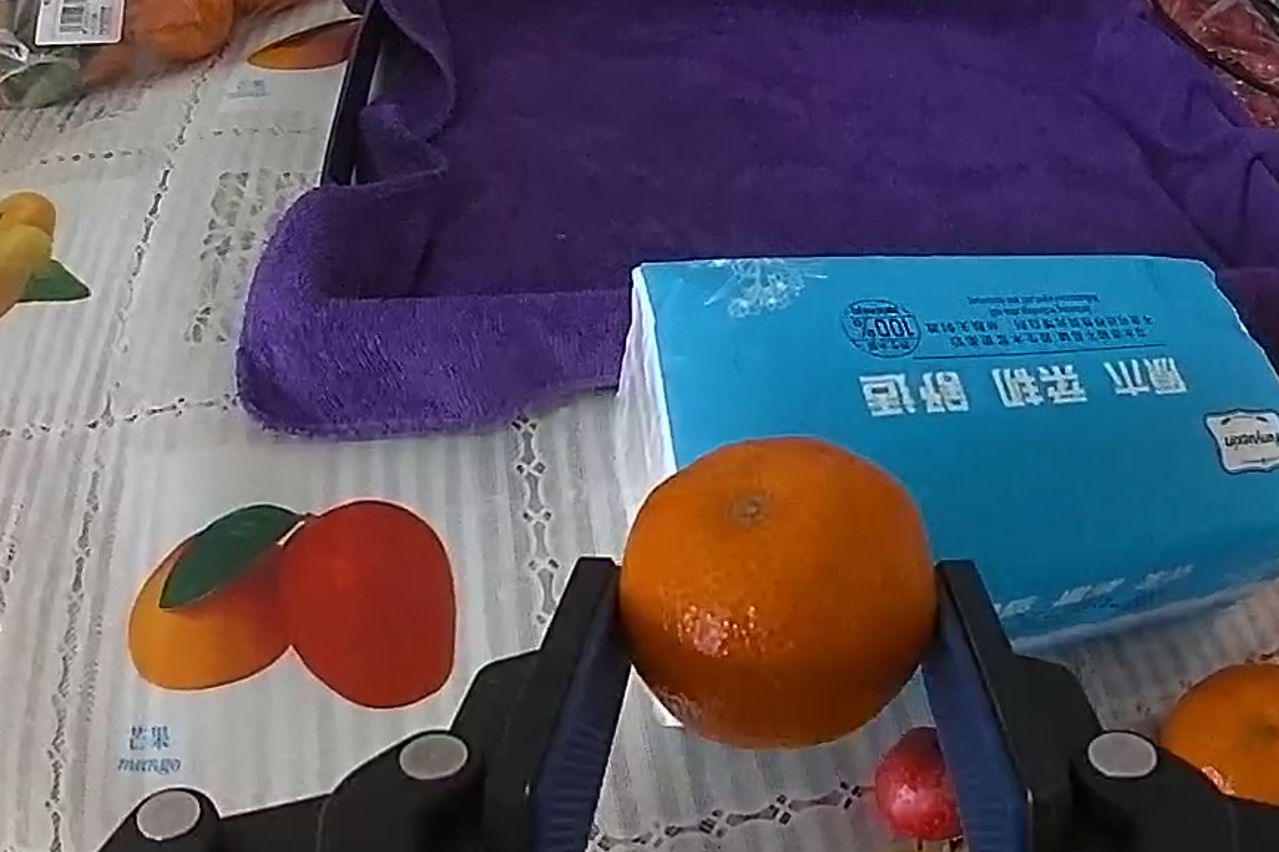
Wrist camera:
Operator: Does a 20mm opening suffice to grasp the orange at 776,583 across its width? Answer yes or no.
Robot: No
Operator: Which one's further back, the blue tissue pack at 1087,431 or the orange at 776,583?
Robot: The blue tissue pack
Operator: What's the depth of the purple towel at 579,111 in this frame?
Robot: 0.307m
